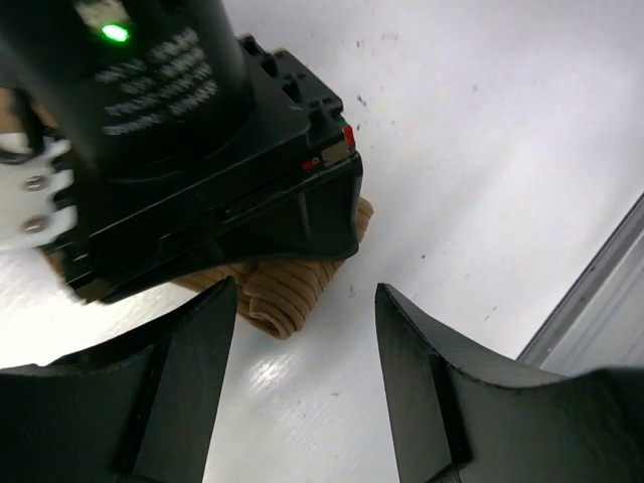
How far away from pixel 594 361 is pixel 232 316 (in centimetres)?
24.5

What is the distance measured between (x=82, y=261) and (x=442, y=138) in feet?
0.668

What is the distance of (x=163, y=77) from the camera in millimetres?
91

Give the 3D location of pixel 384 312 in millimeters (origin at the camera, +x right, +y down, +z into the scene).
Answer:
(21, 23, 131)

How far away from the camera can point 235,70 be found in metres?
0.109

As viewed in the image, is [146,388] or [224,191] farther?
[224,191]

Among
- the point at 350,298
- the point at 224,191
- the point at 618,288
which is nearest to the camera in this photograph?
the point at 224,191

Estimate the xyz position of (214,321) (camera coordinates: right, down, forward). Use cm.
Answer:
(-3.2, 2.4, 12.0)

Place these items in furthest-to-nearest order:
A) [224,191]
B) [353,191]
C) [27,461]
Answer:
[353,191] > [224,191] > [27,461]

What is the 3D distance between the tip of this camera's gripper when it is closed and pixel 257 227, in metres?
0.030

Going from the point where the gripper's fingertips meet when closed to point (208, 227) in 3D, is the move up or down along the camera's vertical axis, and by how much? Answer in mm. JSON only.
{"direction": "up", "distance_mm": 23}

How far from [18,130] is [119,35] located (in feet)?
0.218

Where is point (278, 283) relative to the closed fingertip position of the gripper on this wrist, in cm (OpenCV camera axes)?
(-1.4, 0.1, 3.6)

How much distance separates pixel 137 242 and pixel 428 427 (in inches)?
3.38

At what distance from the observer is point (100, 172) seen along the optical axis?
0.370ft

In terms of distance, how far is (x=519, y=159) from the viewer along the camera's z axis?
0.249 metres

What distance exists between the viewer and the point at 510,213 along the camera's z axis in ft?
0.808

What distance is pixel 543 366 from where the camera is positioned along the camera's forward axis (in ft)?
0.811

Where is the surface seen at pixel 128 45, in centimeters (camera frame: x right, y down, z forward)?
(-4.1, -4.3, 8.4)

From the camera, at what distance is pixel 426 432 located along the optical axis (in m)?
0.079

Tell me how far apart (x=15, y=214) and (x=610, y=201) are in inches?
12.69

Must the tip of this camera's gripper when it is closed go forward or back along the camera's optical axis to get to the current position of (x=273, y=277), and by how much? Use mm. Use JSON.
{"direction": "forward", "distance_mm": 36}

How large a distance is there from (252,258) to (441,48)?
0.180m

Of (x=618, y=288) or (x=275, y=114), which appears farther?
(x=618, y=288)

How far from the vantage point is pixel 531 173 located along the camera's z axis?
250 mm

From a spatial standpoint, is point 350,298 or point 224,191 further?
point 350,298

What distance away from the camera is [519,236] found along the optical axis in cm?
24.7
